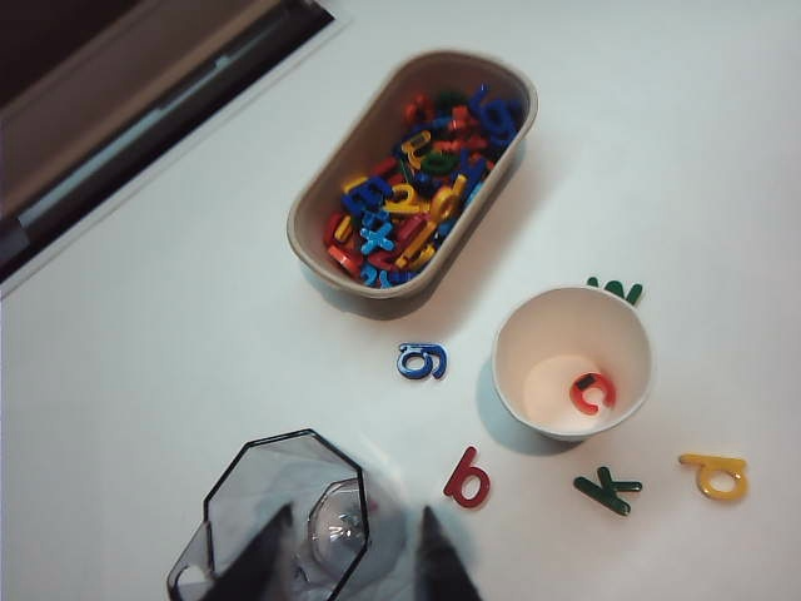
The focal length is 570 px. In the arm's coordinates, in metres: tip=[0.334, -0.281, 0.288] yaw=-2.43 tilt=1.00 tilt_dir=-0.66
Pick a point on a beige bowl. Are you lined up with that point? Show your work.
Beige bowl: pixel (432, 71)
Where the gripper would land, going straight down: (521, 574)
Gap right in the image ≈ -0.035 m
Gap up in the image ≈ 0.324 m
Image right, in the arm's axes = (cos(yaw), sin(yaw)) = (cos(-2.43), sin(-2.43)) = (-0.757, -0.653)
Image up, in the arm's axes = (-sin(yaw), cos(yaw)) = (0.653, -0.757)
Move = gap right * image right + gap up * image up = -0.035 * (-0.757, -0.653) + 0.324 * (0.653, -0.757) = (0.238, -0.222) m
Target = tip + move = (0.334, -0.281) + (0.238, -0.222) = (0.572, -0.503) m
Distance to move = sqrt(0.238^2 + (-0.222)^2) = 0.325 m
Lined up (within 0.02 m)? 0.325 >= 0.02, so no
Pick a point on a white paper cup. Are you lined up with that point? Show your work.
White paper cup: pixel (566, 334)
Where the gripper would land, going straight down: (521, 574)
Gap right in the image ≈ 0.038 m
Gap up in the image ≈ 0.119 m
Image right, in the arm's axes = (cos(yaw), sin(yaw)) = (cos(-2.43), sin(-2.43)) = (-0.757, -0.653)
Image up, in the arm's axes = (-sin(yaw), cos(yaw)) = (0.653, -0.757)
Move = gap right * image right + gap up * image up = 0.038 * (-0.757, -0.653) + 0.119 * (0.653, -0.757) = (0.049, -0.115) m
Target = tip + move = (0.334, -0.281) + (0.049, -0.115) = (0.383, -0.396) m
Distance to move = sqrt(0.049^2 + (-0.115)^2) = 0.125 m
Lined up (within 0.02 m)? 0.125 >= 0.02, so no
